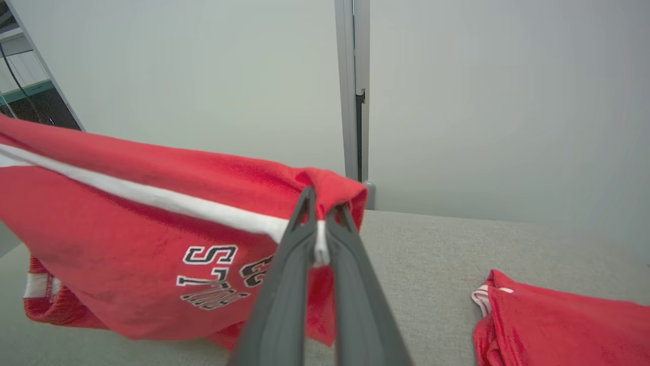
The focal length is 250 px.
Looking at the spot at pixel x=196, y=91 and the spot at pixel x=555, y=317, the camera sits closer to the spot at pixel x=555, y=317.
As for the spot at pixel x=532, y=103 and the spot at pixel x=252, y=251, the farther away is the spot at pixel x=532, y=103.
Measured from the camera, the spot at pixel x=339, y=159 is 695 mm away.
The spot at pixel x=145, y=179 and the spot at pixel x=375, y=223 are 356 mm apart.
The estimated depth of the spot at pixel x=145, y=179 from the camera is 106 mm.
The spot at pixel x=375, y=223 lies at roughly 413 mm from the camera.
